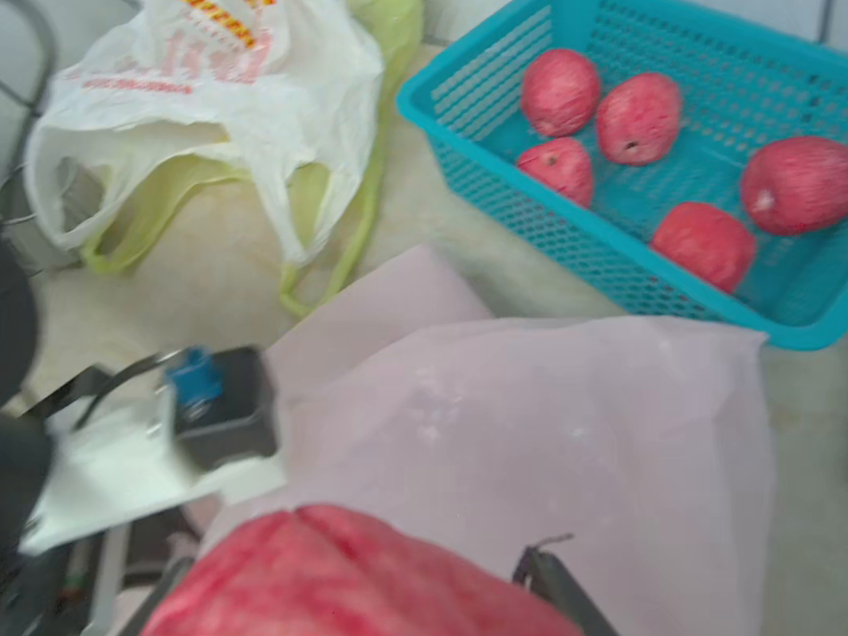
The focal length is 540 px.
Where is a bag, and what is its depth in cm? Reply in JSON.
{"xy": [232, 85], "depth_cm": 44.8}
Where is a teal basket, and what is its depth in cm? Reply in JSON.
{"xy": [769, 85], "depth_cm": 43.9}
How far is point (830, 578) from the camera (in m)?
0.31
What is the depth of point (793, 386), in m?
0.37
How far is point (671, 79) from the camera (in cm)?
46.9
